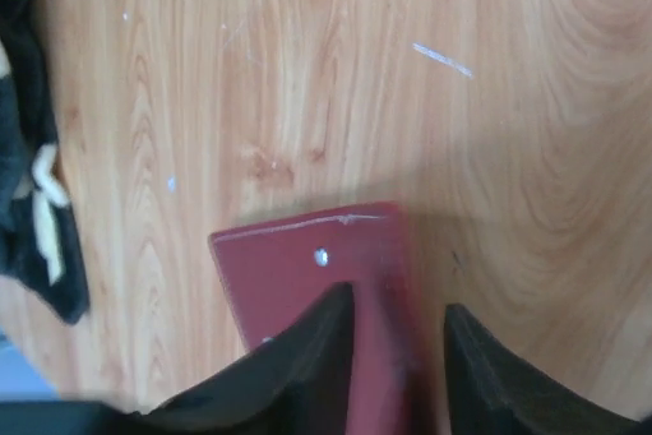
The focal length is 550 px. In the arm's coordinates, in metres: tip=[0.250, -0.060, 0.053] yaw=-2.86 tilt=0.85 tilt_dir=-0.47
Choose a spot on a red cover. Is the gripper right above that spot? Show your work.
Red cover: at (291, 255)
Spot straight below the gripper: (477, 268)
Offset right in the image ~ -0.064 m
Offset up in the image ~ -0.004 m
Image right, in the arm's axes = (cos(yaw), sin(yaw)) = (cos(-2.86), sin(-2.86)) = (-0.961, -0.278)
Image up, in the arm's axes = (-sin(yaw), cos(yaw)) = (0.278, -0.961)
Move = offset right * image right + offset up * image up = -0.064 * (-0.961, -0.278) + (-0.004) * (0.278, -0.961) = (0.060, 0.022) m
Goal = tip + move = (0.250, -0.060) + (0.060, 0.022) = (0.310, -0.038) m
Distance to move = sqrt(0.060**2 + 0.022**2) = 0.064 m
Lined up (within 0.02 m)? 0.064 >= 0.02, so no
